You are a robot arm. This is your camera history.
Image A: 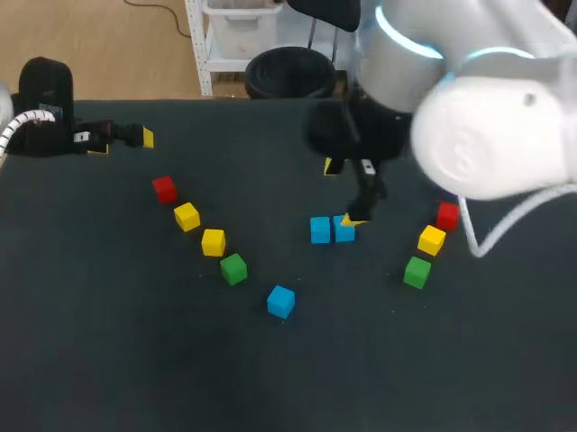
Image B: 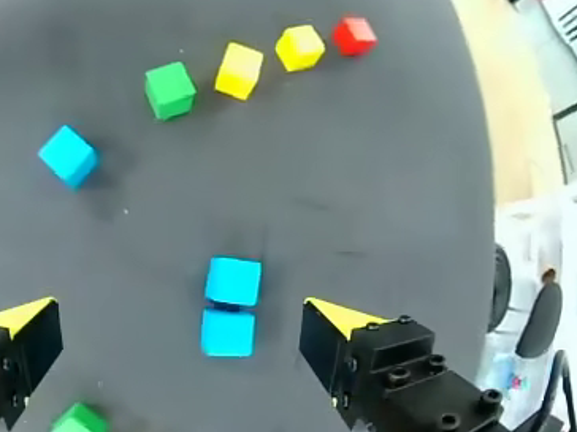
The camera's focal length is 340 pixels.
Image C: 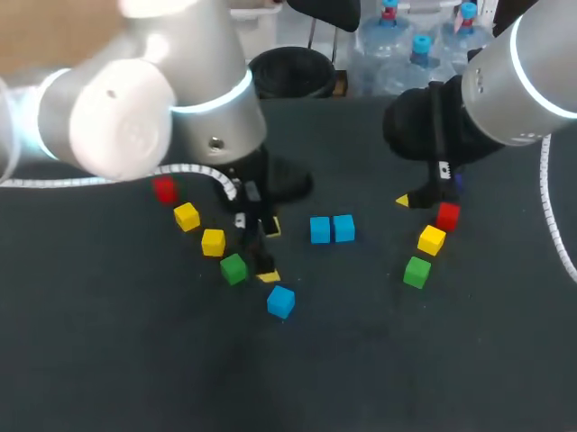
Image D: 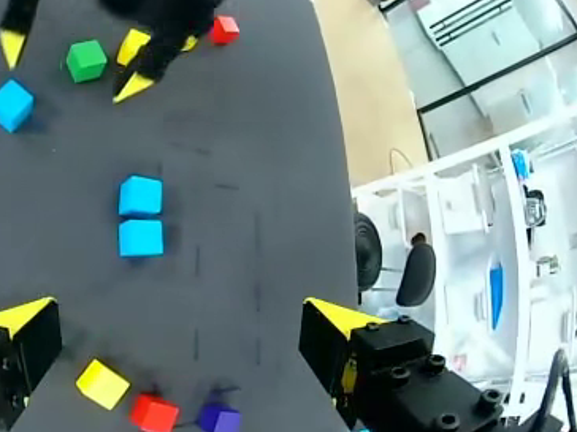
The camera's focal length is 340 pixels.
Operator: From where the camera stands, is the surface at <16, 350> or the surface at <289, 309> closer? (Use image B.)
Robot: The surface at <16, 350>
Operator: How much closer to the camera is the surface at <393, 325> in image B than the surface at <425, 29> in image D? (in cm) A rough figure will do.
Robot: 330 centimetres
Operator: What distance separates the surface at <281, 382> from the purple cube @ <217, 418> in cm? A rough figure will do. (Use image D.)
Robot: 12 centimetres
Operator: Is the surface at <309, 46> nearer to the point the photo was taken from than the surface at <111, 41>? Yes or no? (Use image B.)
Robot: No
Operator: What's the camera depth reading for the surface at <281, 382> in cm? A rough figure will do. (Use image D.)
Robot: 39 centimetres
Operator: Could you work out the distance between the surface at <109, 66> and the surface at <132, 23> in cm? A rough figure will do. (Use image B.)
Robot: 6 centimetres
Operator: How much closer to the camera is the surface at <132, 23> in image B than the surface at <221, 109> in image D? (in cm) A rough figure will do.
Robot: 15 centimetres
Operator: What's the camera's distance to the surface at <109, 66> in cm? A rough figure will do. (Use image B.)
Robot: 23 centimetres
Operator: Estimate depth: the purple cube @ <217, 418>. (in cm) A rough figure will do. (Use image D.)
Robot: 29 centimetres
